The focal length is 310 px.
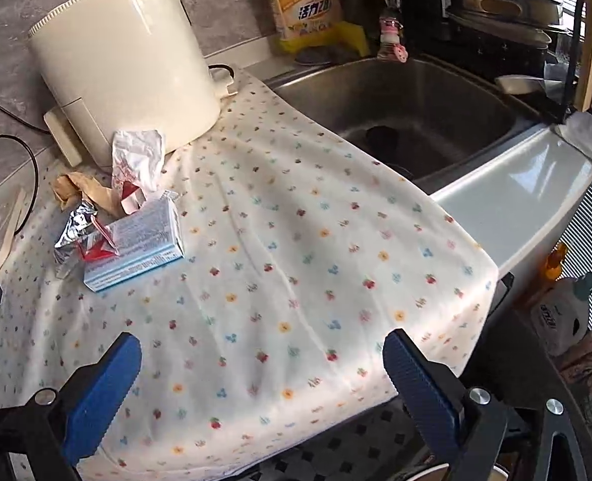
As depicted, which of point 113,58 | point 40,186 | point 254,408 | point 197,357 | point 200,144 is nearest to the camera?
point 254,408

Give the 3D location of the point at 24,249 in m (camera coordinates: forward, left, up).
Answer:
(0.333, 0.402, -0.013)

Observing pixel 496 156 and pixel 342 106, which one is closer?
pixel 496 156

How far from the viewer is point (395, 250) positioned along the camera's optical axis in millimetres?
223

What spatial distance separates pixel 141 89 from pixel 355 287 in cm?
31.4

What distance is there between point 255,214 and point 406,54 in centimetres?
33.2

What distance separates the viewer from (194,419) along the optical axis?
0.17 metres

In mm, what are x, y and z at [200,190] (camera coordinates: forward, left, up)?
(320, 101, 54)

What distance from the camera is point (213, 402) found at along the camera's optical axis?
18.1cm

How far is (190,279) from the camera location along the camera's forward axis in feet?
0.81

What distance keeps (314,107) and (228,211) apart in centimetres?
31.9

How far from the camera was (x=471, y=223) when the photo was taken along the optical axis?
236mm

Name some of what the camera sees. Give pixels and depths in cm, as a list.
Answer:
- steel sink (412, 111): 51.3 cm

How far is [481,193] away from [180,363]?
296 mm

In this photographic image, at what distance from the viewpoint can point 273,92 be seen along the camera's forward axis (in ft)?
1.43

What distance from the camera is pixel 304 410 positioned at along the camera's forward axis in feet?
0.60

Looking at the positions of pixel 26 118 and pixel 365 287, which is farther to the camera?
pixel 26 118

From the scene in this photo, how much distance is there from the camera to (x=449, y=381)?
0.07 metres
